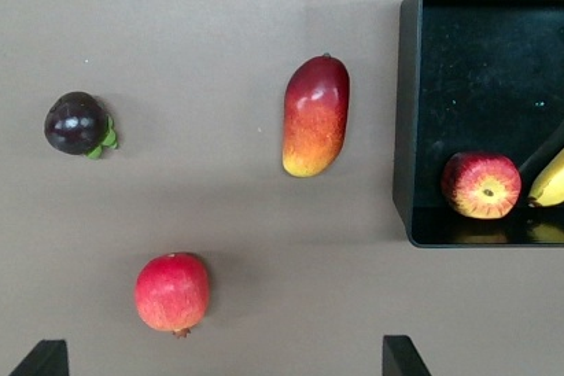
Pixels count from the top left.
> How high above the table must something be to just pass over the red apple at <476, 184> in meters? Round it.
0.06 m
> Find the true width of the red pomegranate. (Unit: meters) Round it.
0.07 m
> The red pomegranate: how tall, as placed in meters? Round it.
0.07 m
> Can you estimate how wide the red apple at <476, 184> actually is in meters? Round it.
0.07 m
